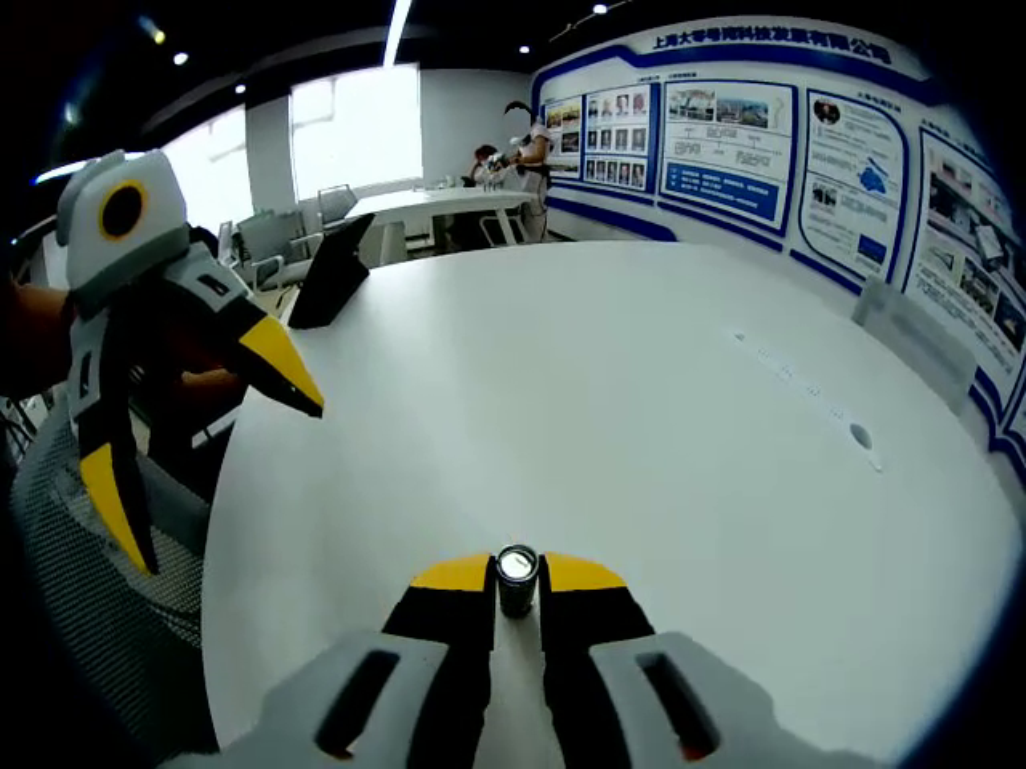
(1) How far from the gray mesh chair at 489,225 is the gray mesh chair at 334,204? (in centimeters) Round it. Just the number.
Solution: 271
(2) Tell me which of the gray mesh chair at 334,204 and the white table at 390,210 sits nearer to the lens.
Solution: white table
